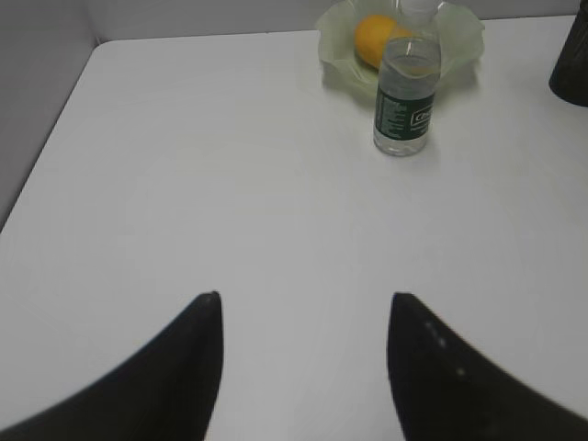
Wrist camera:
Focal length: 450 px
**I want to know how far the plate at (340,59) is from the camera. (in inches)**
23.5 in

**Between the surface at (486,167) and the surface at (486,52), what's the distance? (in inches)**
9.1 in

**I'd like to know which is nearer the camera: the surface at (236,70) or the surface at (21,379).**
The surface at (21,379)

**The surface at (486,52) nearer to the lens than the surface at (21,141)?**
Nope

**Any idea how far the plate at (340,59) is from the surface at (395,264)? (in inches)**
12.2 in

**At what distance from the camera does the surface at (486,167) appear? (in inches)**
18.9 in

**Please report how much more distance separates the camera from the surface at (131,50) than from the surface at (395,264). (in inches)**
10.8 in

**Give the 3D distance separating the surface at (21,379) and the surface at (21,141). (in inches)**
10.6 in

